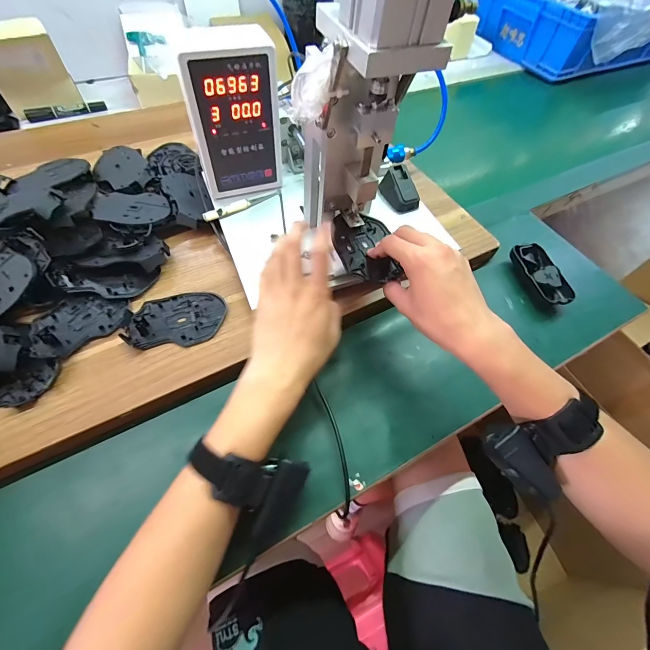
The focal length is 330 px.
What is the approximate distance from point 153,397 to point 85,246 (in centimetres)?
22.7

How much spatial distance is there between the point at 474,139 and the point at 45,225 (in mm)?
1276

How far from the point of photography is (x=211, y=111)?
394 millimetres

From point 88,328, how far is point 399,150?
20.21 inches

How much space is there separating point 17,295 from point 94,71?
25.69 inches

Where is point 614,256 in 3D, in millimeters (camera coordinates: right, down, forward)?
(891, -210, 1020)

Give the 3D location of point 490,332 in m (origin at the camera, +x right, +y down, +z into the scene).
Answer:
(0.147, 0.006, 0.295)

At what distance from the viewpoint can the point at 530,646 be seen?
0.421 meters

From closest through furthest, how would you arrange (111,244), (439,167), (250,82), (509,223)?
1. (250,82)
2. (111,244)
3. (509,223)
4. (439,167)

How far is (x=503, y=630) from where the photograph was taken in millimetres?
438

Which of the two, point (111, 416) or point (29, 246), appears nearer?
point (111, 416)

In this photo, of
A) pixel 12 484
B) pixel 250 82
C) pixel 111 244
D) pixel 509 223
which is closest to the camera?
pixel 12 484

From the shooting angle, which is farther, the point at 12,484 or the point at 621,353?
the point at 621,353

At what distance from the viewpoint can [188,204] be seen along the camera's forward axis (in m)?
0.465

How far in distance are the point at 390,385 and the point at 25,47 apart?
79.4 centimetres

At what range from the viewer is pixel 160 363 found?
1.229ft

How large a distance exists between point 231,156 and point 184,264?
157 mm

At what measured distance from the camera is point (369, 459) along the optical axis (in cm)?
36.3

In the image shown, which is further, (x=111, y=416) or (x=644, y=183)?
(x=644, y=183)

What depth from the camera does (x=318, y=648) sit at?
44.1 cm

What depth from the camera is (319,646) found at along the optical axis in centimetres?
44.4

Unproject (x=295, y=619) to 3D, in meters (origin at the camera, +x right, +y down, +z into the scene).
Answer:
(-0.040, 0.396, 0.446)

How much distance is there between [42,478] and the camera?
327 mm
